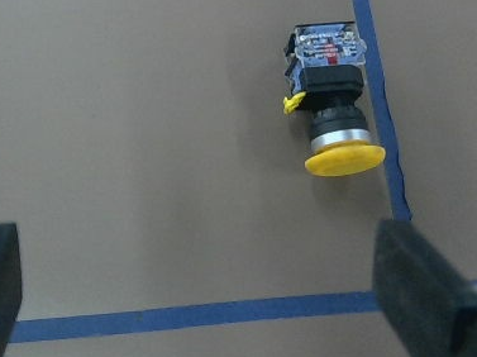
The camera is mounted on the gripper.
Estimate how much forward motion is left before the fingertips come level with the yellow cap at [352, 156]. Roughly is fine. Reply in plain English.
Around 13 centimeters forward.
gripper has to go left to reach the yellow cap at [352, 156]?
No
